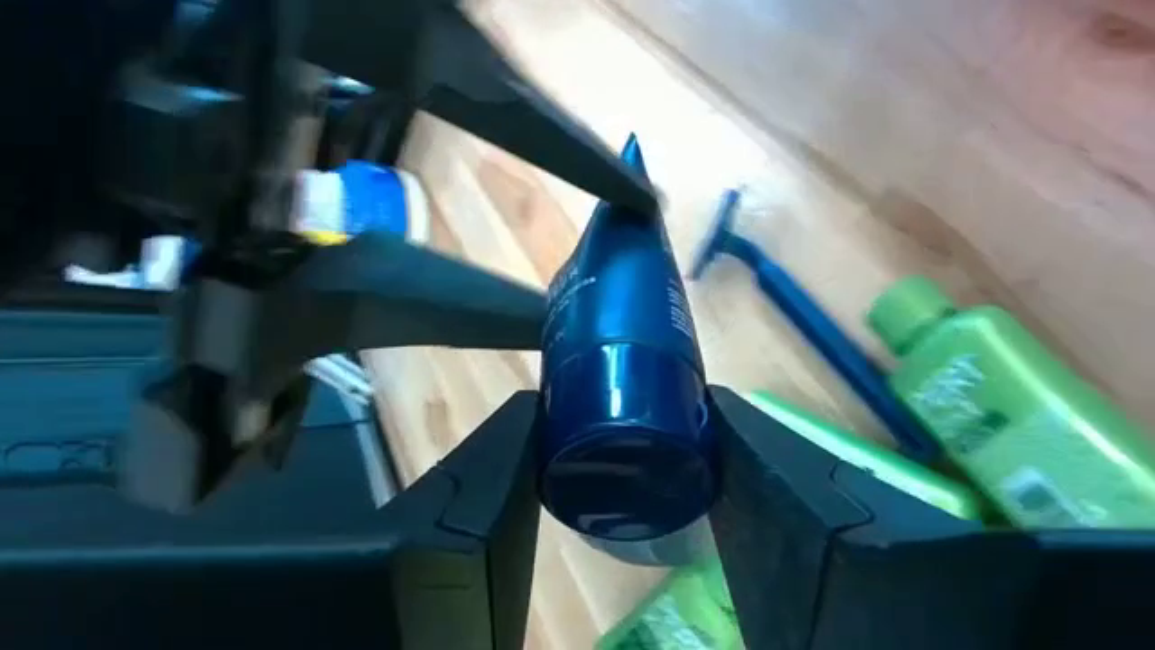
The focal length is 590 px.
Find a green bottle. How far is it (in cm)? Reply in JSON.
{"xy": [1053, 452], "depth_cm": 14.3}
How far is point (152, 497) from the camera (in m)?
0.14
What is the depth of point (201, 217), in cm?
11.7
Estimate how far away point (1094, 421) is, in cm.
14.1
